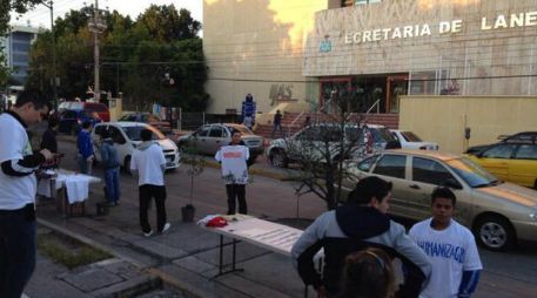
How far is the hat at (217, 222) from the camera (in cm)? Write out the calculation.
Opposite edges: (205, 224), (227, 223)
Real span ≈ 26.2 cm
Apparent span = √((227 − 205)² + (224 − 223)²) = 22 px
Focal length ≈ 540 px
Depth = focal length × real span / apparent span = 540 × 26.2 / 22 = 643.1 cm
